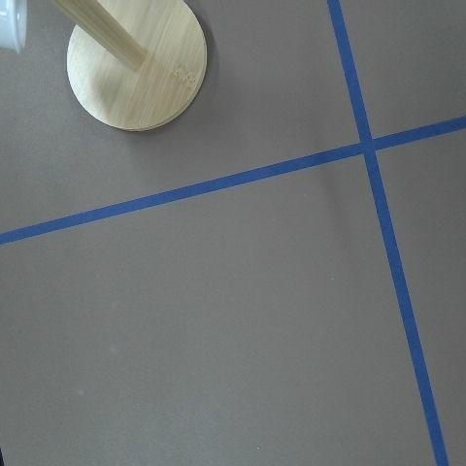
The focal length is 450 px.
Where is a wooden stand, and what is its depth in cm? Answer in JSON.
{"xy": [136, 55], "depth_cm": 38.2}
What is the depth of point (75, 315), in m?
0.419
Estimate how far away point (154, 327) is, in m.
0.408
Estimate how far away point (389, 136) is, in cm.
38.0
